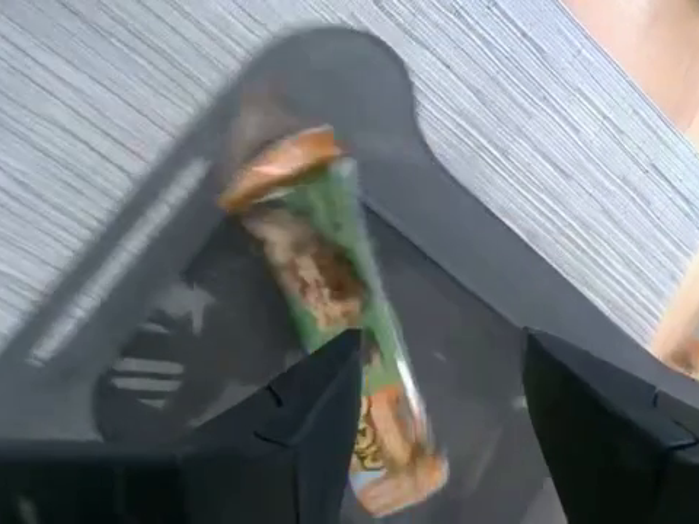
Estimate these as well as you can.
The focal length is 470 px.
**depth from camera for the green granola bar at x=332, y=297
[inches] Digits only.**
6.3

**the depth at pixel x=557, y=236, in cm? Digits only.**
21.0

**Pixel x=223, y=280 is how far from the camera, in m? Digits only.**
0.172

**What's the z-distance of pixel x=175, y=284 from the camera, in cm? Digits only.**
16.9

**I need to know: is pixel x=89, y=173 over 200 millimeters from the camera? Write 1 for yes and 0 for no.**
0

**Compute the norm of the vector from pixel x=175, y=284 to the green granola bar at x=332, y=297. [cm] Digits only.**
5.6

